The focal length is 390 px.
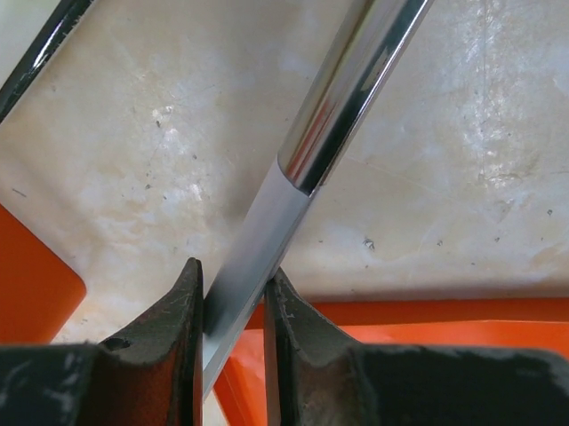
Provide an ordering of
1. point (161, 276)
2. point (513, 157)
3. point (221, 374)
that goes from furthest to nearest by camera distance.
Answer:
point (221, 374)
point (161, 276)
point (513, 157)

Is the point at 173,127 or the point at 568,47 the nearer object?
the point at 568,47

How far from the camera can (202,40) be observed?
118 millimetres

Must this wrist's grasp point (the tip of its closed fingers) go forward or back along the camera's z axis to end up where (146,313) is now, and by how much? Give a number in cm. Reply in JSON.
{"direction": "back", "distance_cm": 5.8}

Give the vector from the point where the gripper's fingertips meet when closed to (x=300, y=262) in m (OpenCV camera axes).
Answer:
(0.024, 0.000, 0.017)

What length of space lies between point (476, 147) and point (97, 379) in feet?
0.416

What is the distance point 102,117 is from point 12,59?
1.42 inches

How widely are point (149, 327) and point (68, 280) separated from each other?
12.9cm

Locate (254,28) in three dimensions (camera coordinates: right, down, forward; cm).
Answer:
(-0.9, -5.5, 11.5)

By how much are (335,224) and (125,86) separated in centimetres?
9.3

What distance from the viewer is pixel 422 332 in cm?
17.5

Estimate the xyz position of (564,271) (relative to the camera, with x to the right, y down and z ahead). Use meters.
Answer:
(0.103, 0.022, 0.150)

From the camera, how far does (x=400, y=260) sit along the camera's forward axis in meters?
0.158

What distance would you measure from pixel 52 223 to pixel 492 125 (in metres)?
0.184

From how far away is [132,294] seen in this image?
0.193 metres

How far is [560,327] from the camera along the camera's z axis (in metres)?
0.164

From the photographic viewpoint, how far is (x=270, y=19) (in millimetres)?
113

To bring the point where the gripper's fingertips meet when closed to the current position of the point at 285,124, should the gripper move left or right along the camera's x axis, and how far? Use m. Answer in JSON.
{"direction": "right", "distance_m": 0.018}

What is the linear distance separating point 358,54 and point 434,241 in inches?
3.23

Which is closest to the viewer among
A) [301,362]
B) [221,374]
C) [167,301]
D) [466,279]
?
[301,362]

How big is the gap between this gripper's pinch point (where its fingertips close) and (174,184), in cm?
4.3

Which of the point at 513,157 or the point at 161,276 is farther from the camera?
the point at 161,276

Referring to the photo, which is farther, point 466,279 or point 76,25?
point 466,279

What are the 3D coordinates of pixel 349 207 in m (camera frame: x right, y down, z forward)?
(0.024, -0.002, 0.146)

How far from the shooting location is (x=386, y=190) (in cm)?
14.1

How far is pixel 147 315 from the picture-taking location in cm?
8.9

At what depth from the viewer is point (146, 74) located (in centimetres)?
12.8
